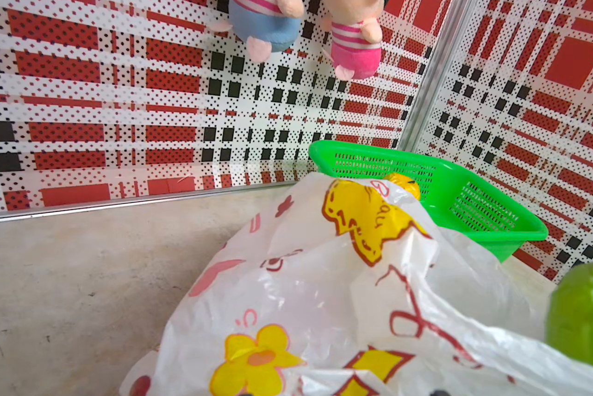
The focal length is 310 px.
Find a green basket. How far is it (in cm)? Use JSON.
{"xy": [467, 206], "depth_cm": 65.0}
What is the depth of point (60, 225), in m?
0.34
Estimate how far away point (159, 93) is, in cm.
41.3
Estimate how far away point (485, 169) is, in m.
0.72
